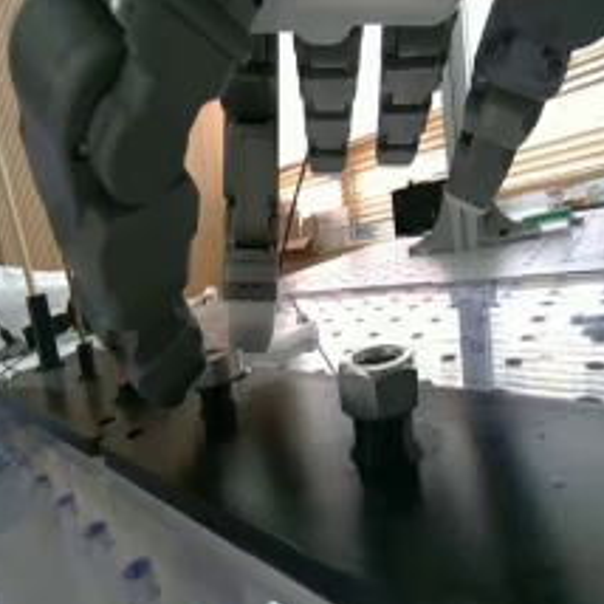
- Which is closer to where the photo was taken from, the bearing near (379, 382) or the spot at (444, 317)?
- the bearing near (379, 382)
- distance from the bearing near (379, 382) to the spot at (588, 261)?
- ~25.8 centimeters
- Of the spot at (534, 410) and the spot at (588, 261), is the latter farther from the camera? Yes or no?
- yes
